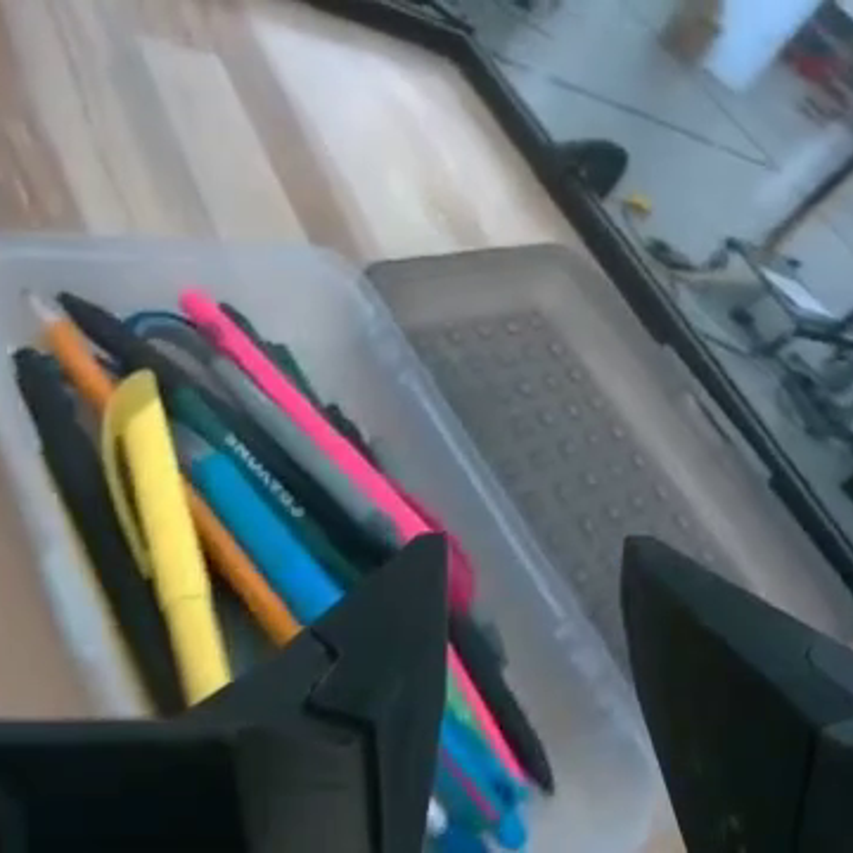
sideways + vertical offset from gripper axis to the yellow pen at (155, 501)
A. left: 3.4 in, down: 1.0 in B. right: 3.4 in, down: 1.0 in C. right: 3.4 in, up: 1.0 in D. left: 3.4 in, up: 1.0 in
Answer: A.
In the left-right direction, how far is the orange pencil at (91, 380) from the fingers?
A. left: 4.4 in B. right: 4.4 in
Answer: A.
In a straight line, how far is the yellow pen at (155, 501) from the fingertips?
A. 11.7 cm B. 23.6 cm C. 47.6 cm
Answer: A.
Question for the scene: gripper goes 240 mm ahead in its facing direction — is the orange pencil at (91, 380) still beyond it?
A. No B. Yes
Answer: A.
